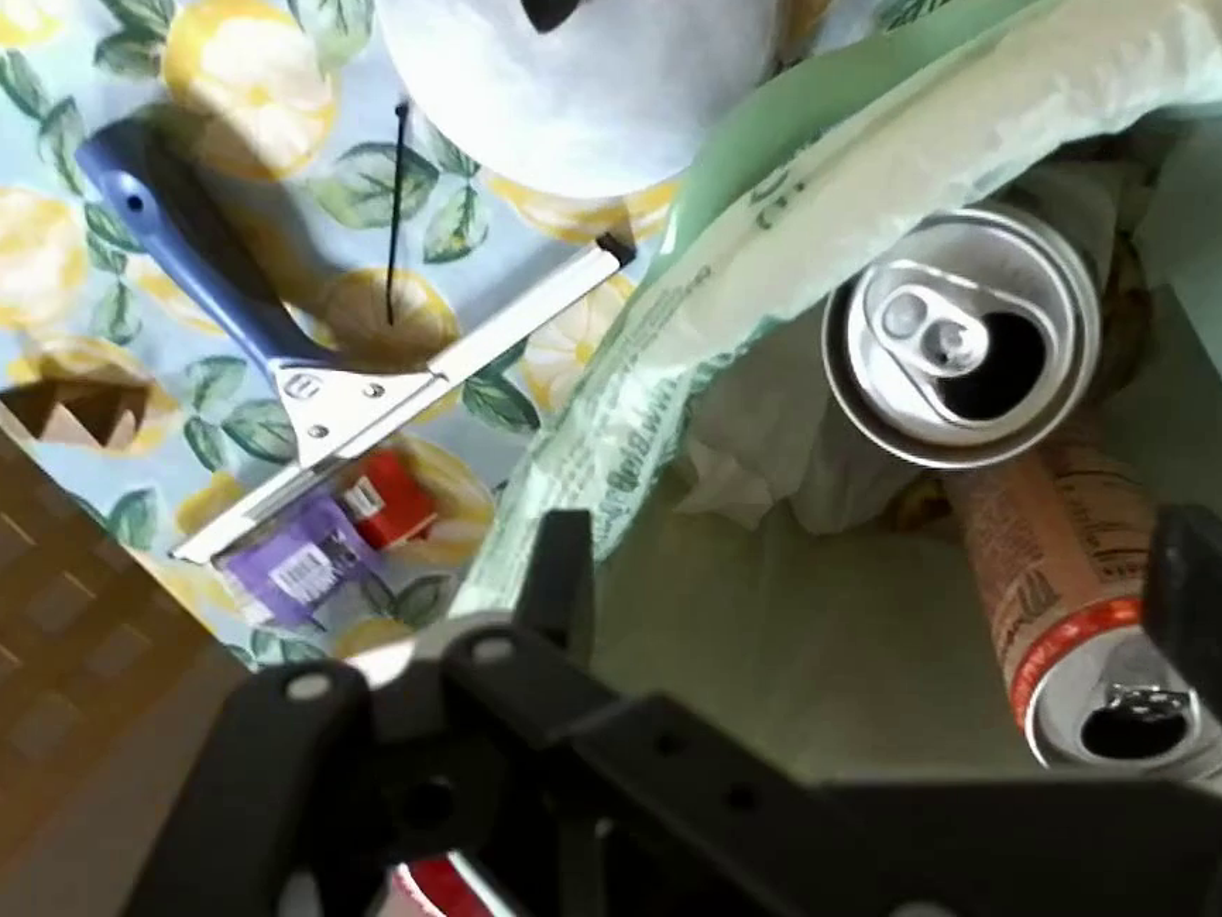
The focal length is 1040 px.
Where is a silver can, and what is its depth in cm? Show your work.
Position in the image: (965, 319)
Opposite edges: (826, 312), (1099, 345)
Span in pixels = √((1099 - 826)² + (345 - 312)²) = 275 px
Actual span ≈ 5.4 cm
Distance = focal length · actual span / span in pixels = 1040 · 5.4 / 275 = 20.4 cm
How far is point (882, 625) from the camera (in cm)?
35.7
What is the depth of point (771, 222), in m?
0.210
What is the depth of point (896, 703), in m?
0.317
